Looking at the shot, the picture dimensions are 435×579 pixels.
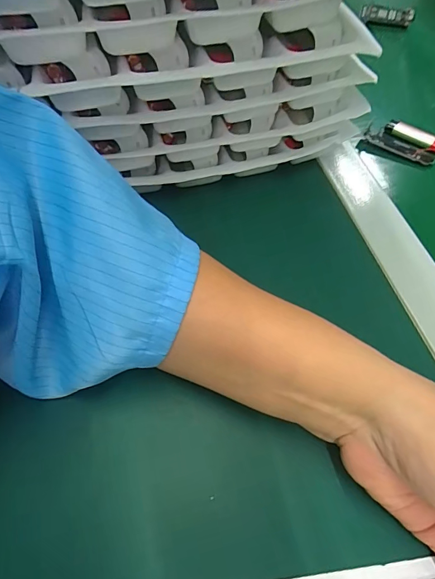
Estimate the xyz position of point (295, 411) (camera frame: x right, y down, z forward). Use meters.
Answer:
(0.038, 0.059, 0.186)

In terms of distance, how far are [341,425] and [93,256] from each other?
0.461 feet

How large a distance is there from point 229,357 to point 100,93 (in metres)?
0.168

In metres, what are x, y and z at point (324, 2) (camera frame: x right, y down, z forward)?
(0.060, -0.162, 0.220)

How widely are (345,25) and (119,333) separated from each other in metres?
0.238

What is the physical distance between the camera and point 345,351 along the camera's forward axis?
0.176 m

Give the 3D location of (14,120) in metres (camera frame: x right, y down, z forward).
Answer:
(-0.097, -0.081, 0.186)

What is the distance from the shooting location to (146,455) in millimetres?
221

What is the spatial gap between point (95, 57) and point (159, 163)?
0.085 meters

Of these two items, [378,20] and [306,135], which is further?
[378,20]

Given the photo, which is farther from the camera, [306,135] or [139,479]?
[306,135]

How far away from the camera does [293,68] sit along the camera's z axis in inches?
9.75

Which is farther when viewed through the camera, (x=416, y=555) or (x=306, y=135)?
(x=306, y=135)

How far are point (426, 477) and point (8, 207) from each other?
0.648 feet

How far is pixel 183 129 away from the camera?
0.270 m

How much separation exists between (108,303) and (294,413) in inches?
4.12

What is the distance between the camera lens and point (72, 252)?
190mm

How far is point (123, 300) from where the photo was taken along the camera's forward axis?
18.6 cm

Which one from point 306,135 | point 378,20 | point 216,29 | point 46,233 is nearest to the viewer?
point 46,233

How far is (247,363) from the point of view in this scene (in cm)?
18.4

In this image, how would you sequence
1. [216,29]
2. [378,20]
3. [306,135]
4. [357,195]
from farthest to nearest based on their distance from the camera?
1. [378,20]
2. [357,195]
3. [306,135]
4. [216,29]

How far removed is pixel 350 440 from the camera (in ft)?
0.575

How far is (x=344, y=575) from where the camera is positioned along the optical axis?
6.89 inches
